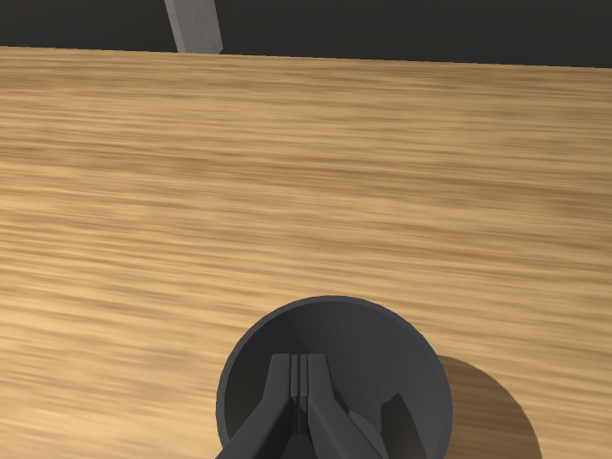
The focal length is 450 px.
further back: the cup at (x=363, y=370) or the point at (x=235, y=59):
The point at (x=235, y=59).
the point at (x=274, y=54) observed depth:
77 inches.
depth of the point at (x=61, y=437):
9 inches.
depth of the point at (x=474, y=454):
9 inches.
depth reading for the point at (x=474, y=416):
9 inches.
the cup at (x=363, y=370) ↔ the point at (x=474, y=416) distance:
3 inches.
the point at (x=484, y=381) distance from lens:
10 inches.
